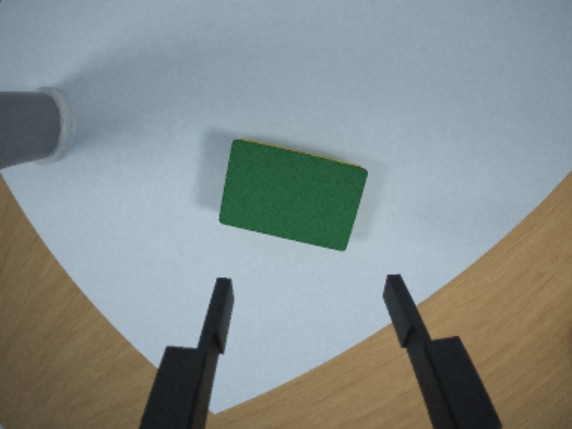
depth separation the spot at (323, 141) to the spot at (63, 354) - 0.942 m.
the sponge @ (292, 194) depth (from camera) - 0.246 m.
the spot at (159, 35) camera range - 0.241 m.
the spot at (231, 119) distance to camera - 0.261 m.
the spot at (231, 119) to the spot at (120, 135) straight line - 0.119 m.
